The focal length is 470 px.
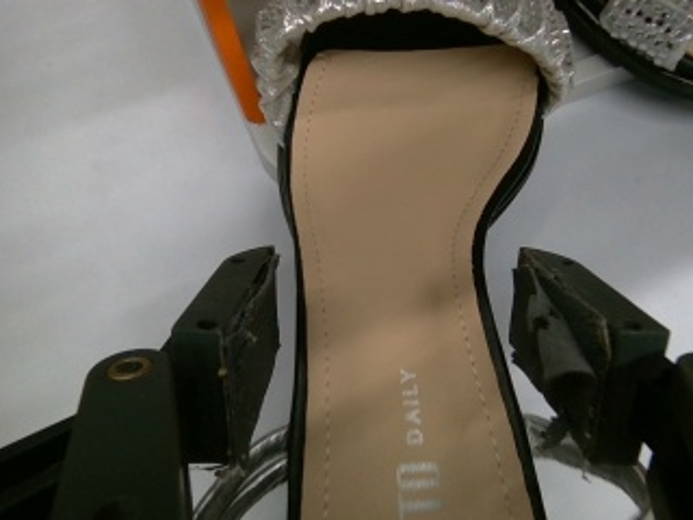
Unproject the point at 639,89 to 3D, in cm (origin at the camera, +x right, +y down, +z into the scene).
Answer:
(11.9, -6.9, 18.7)

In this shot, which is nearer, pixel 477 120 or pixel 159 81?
pixel 477 120

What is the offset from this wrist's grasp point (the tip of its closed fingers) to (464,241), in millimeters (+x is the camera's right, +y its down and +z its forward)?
(10, -11, -26)

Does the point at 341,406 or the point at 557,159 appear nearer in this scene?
the point at 341,406

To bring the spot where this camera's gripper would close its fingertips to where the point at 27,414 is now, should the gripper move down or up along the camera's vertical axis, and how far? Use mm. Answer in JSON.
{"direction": "down", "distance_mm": 41}

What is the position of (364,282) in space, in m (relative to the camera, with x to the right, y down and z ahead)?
(0.003, 0.004, 0.084)

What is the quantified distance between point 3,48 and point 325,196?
0.19m

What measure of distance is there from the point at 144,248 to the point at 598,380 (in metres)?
0.15

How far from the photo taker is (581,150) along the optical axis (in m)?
0.18

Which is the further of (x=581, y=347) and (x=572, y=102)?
(x=572, y=102)

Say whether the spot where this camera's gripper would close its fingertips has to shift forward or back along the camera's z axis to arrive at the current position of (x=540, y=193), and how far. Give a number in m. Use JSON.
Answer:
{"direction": "forward", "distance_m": 0.058}

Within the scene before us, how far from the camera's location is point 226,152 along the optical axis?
178 mm

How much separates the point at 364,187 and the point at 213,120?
11.2 centimetres

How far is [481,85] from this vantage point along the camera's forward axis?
0.344 feet

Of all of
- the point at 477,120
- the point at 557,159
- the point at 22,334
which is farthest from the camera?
the point at 557,159

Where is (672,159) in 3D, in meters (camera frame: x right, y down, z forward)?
(0.125, -0.039, 0.176)

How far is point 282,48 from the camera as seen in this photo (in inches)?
4.24

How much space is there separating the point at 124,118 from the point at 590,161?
17.9 centimetres

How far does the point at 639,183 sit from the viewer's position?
0.17 metres

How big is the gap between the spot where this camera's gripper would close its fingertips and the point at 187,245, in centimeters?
8.6

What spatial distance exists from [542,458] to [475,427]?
0.08 metres

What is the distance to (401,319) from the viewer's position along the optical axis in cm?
8.0

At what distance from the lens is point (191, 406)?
6.9 centimetres

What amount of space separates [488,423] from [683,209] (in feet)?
0.48

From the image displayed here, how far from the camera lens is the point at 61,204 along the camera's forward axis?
0.561 feet

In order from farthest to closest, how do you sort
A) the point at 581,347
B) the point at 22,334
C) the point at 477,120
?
the point at 22,334, the point at 477,120, the point at 581,347

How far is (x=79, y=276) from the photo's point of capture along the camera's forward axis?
0.16 m
